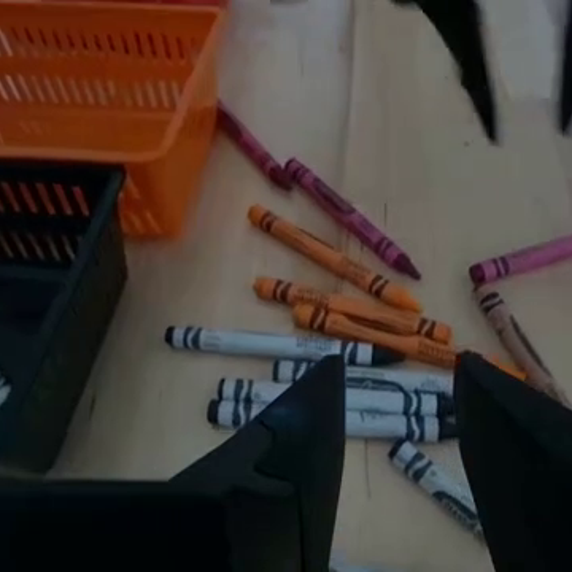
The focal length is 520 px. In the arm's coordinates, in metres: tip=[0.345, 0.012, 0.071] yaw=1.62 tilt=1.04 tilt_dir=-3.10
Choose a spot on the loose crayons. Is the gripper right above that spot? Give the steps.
Loose crayons: at (342, 323)
Spot straight below the gripper: (378, 494)
Gap right in the picture ≈ -0.013 m
Gap up in the picture ≈ 0.063 m
Picture right, in the arm's axes = (cos(yaw), sin(yaw)) = (cos(1.62), sin(1.62)) = (-0.049, 0.999)
Picture up, in the arm's axes = (-sin(yaw), cos(yaw)) = (-0.999, -0.049)
Move = gap right × picture right + gap up × picture up = -0.013 × (-0.049, 0.999) + 0.063 × (-0.999, -0.049) = (-0.062, -0.016) m
Goal = tip + move = (0.345, 0.012) + (-0.062, -0.016) = (0.283, -0.004) m
Length of the move = √((-0.062)² + (-0.016)²) = 0.064 m
Lined up (within 0.02 m)? 0.064 ≥ 0.02, so no
